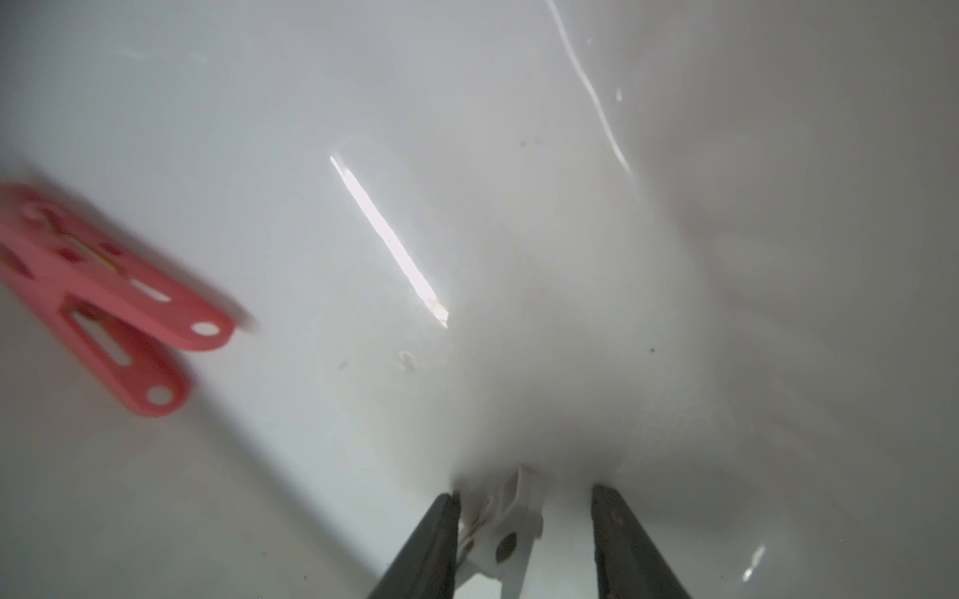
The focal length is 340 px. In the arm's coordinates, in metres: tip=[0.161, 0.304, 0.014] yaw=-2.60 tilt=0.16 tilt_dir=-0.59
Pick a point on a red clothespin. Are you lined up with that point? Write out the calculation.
Red clothespin: at (105, 300)
Spot straight below the gripper: (512, 502)
Error right in the picture ≈ -0.091 m
Error up in the picture ≈ 0.056 m
Picture right, in the arm's axes = (cos(yaw), sin(yaw)) = (cos(-2.60), sin(-2.60)) = (-0.857, -0.516)
Picture up, in the arm's axes = (-sin(yaw), cos(yaw)) = (0.516, -0.857)
Move = error right × picture right + error up × picture up = -0.091 × (-0.857, -0.516) + 0.056 × (0.516, -0.857) = (0.107, -0.001) m
Target = tip + move = (0.161, 0.304) + (0.107, -0.001) = (0.268, 0.303) m
Distance to move = √(0.107² + (-0.001)²) = 0.107 m
Lined up (within 0.02 m)? 0.107 ≥ 0.02, so no
